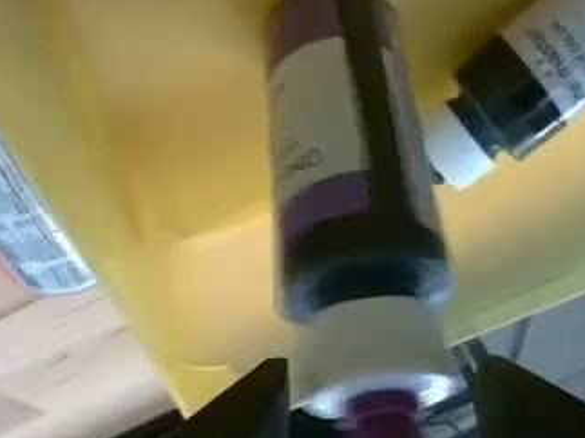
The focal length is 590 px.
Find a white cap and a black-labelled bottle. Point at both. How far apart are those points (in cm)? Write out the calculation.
White cap: at (375, 350), depth ~ 10.2 cm
Black-labelled bottle: at (578, 49), depth ~ 15.8 cm
Difference in the image plane ~ 9.5 cm
Depth difference = 15.8 - 10.2 = 5.6 cm
Straight-line distance = sqrt(difference in the image plane**2 + depth difference**2) = sqrt(9.5**2 + 5.6**2) = 11.0 cm
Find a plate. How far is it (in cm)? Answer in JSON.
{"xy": [127, 113], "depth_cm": 15.0}
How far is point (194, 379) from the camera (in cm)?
17.6
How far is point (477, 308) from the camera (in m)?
0.202
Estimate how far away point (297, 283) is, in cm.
11.2
